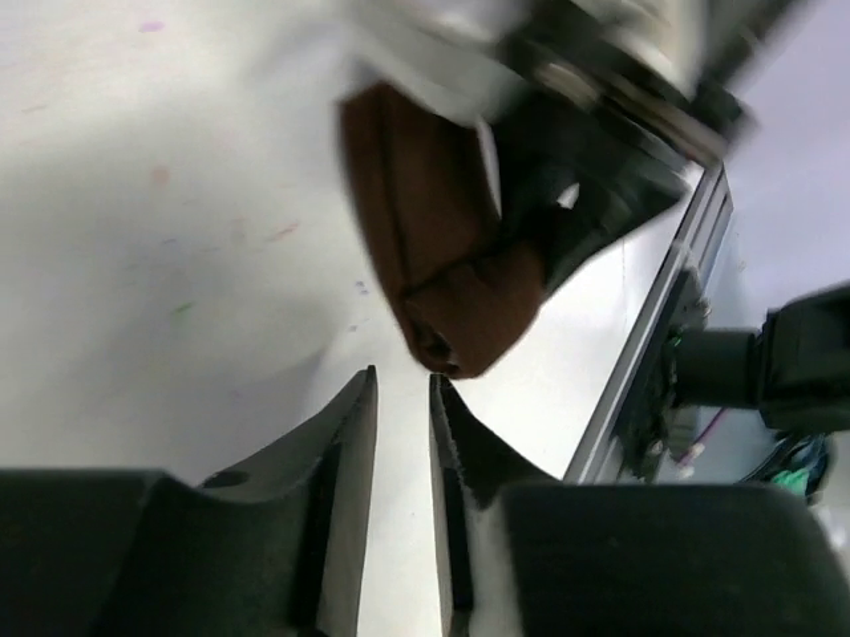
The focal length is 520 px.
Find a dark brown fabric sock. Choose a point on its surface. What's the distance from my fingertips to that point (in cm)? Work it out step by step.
Where the fingertips would meet: pixel (402, 383), depth ≈ 14.9 cm
Dark brown fabric sock: pixel (465, 297), depth ≈ 20.6 cm
Ahead = object depth − fingertip depth = 20.6 − 14.9 = 5.7 cm
Right of the fingertips ≈ 2.3 cm
Down from the fingertips ≈ -2.7 cm
Distance = √(ahead² + right² + down²) = √(5.7² + 2.3² + (-2.7)²) = 6.7 cm
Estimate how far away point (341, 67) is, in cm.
19.4
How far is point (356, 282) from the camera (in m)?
0.198
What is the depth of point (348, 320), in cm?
19.4
